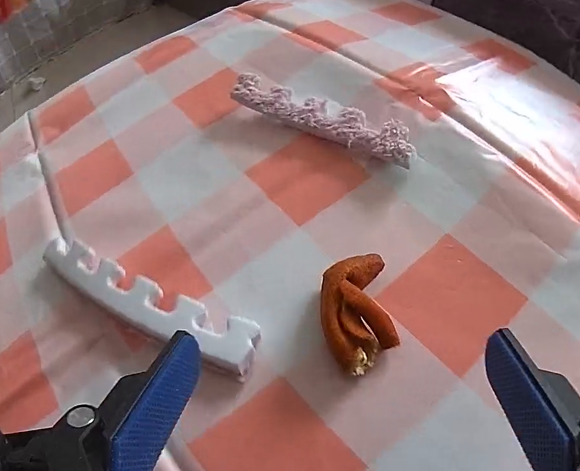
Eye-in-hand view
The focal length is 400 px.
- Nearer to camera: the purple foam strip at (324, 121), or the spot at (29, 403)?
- The spot at (29, 403).
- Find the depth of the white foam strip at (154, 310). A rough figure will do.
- 18 centimeters.
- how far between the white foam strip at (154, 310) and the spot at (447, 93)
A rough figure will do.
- 23 centimeters.
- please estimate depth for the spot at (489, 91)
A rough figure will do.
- 26 centimeters.
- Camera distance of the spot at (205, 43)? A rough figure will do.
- 34 centimeters.
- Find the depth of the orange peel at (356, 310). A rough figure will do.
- 16 centimeters.
